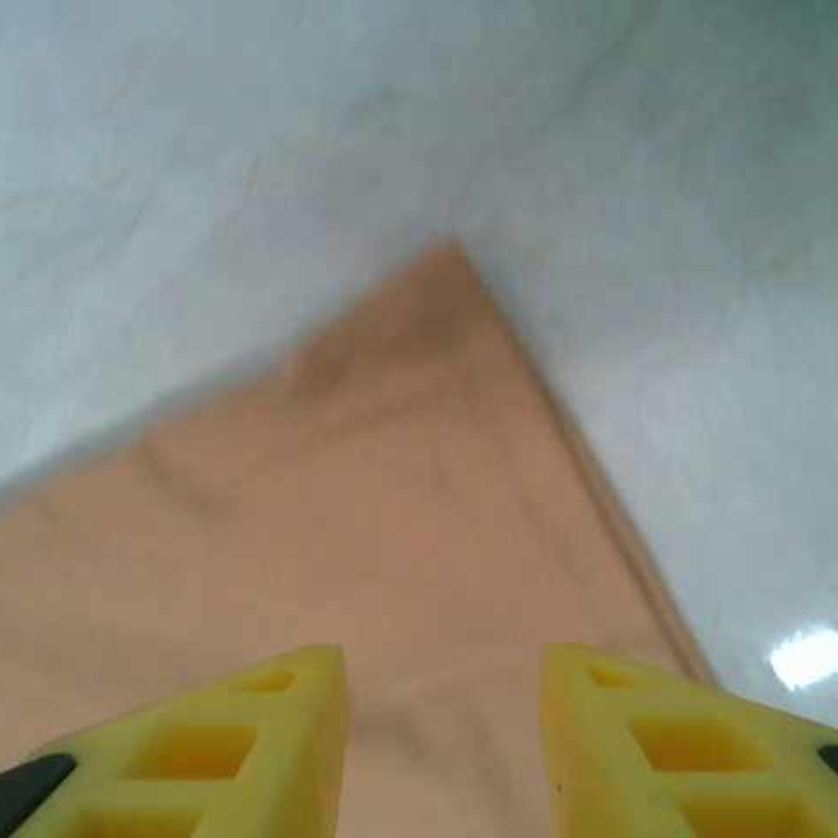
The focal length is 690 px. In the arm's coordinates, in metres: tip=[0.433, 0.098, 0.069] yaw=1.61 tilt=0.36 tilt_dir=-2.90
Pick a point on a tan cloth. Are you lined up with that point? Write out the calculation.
Tan cloth: at (393, 501)
Spot straight below the gripper: (458, 556)
Offset right in the image ≈ -0.014 m
Offset up in the image ≈ 0.013 m
Image right, in the arm's axes = (cos(yaw), sin(yaw)) = (cos(1.61), sin(1.61)) = (-0.039, 0.999)
Image up, in the arm's axes = (-sin(yaw), cos(yaw)) = (-0.999, -0.039)
Move = offset right × image right + offset up × image up = -0.014 × (-0.039, 0.999) + 0.013 × (-0.999, -0.039) = (-0.012, -0.014) m
Goal = tip + move = (0.433, 0.098) + (-0.012, -0.014) = (0.421, 0.084) m
Distance to move = √((-0.012)² + (-0.014)²) = 0.018 m
Lined up (within 0.02 m)? 0.018 < 0.02, so yes
